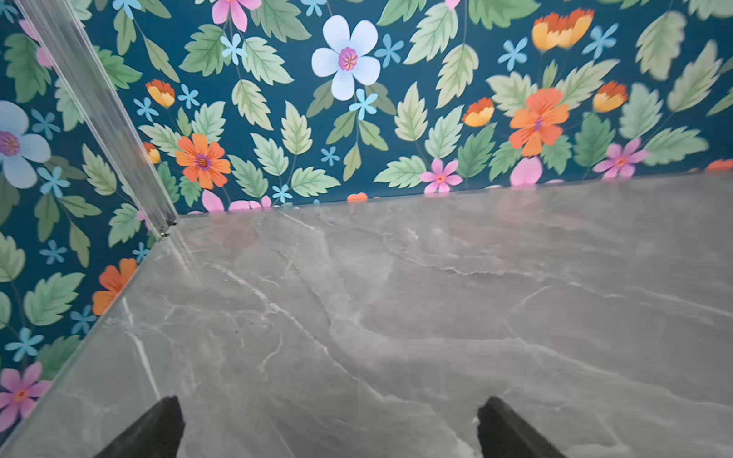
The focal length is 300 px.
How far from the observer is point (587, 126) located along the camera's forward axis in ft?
1.494

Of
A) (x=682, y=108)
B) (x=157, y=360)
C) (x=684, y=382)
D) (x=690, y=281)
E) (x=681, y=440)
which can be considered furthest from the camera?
(x=682, y=108)

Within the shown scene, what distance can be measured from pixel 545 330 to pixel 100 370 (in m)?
0.432

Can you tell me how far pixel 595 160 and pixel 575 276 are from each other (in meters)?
0.232

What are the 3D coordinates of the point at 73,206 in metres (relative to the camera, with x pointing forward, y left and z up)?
(0.369, 0.395, 0.029)

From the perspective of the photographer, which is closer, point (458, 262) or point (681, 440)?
point (681, 440)

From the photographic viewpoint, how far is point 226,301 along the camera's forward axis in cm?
33.7

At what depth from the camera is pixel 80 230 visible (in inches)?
14.76

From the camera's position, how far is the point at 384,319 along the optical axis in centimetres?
30.7

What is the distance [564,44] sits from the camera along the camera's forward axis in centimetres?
40.3

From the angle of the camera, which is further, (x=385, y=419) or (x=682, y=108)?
(x=682, y=108)

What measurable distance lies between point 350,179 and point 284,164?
0.349 feet

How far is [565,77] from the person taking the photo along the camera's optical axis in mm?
422

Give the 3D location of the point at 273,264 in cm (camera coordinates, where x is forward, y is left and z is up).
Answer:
(37.9, 12.1, -4.3)

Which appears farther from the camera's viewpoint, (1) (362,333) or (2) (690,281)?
(2) (690,281)

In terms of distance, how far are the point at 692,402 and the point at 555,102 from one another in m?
0.334

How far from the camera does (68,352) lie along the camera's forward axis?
345 mm

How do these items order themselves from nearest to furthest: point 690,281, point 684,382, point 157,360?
point 684,382 → point 157,360 → point 690,281

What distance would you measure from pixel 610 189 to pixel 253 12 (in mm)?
503

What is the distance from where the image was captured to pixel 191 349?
290mm

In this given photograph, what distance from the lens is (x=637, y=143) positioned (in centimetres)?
47.1

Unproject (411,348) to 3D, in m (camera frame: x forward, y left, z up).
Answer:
(0.280, -0.040, -0.103)

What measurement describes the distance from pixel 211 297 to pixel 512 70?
17.95 inches
